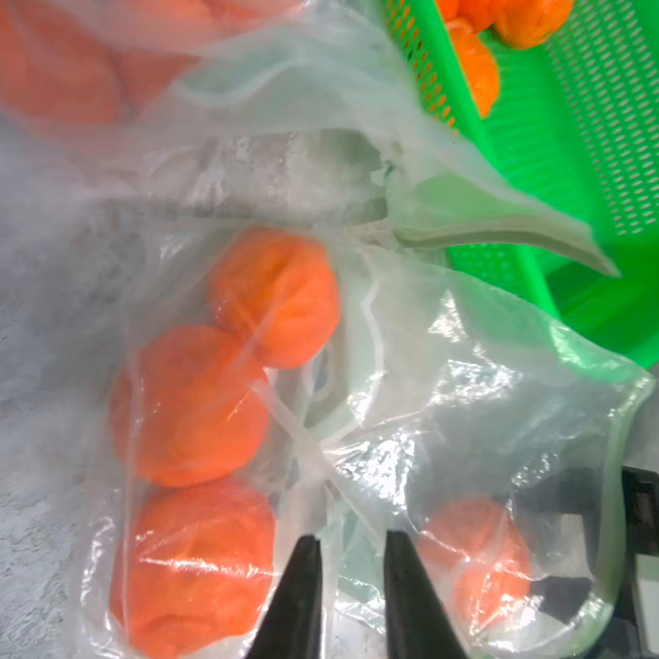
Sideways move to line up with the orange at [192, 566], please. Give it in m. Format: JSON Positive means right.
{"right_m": -0.064}

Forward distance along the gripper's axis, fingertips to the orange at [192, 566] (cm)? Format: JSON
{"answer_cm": 3.0}

